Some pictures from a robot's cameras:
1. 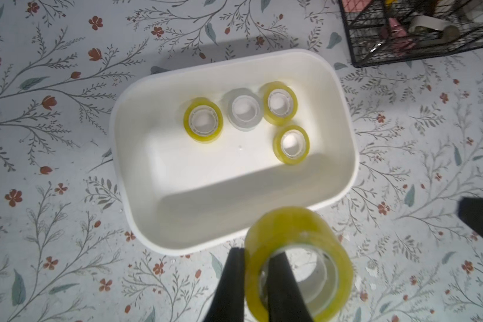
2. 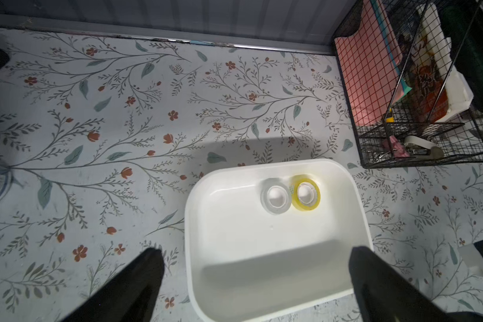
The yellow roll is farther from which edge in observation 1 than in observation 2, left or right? Right
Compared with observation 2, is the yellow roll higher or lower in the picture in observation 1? Higher
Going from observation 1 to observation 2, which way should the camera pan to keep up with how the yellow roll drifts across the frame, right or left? Right
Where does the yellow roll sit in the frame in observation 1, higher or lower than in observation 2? Higher
